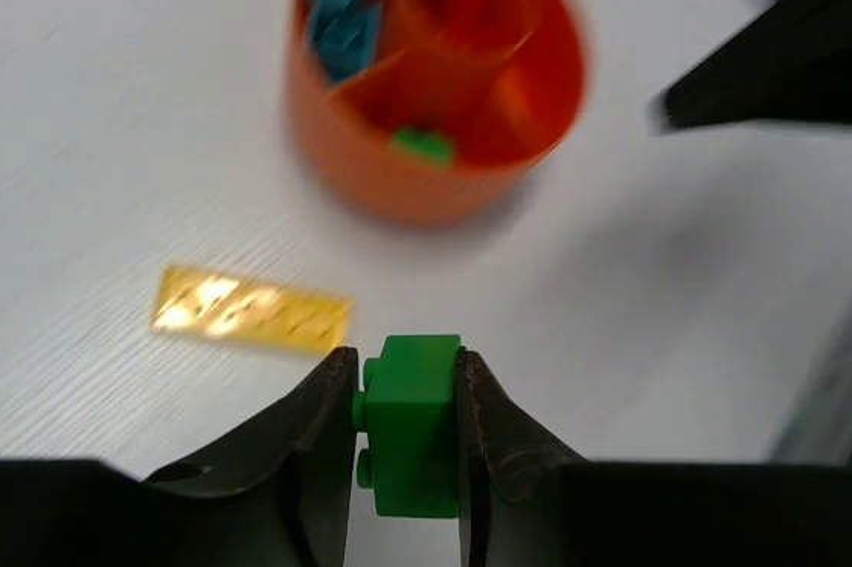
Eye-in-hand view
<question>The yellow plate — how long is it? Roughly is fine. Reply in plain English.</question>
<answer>The estimate for the length of the yellow plate is 0.10 m.</answer>
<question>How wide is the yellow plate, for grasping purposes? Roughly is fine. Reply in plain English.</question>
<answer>The estimated width of the yellow plate is 0.03 m.</answer>
